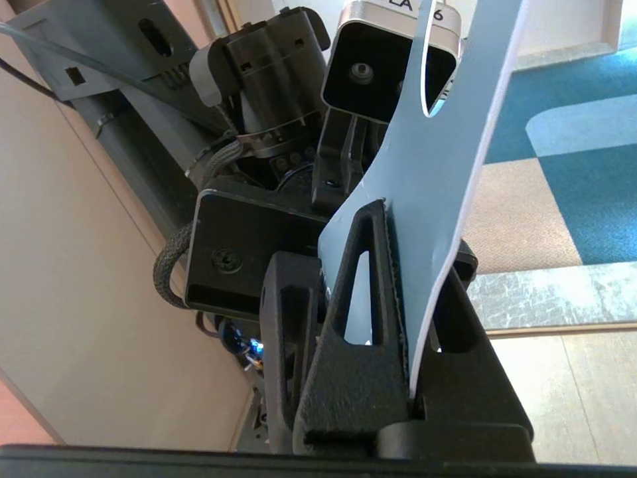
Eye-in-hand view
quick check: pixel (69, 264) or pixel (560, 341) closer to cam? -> pixel (69, 264)
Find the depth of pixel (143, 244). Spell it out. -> eighty-one centimetres
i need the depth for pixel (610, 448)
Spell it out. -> eighty-five centimetres
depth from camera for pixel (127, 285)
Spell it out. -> seventy-seven centimetres
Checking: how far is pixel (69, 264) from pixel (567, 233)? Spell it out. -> one hundred thirty-nine centimetres
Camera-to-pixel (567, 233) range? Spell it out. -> one hundred thirty-six centimetres
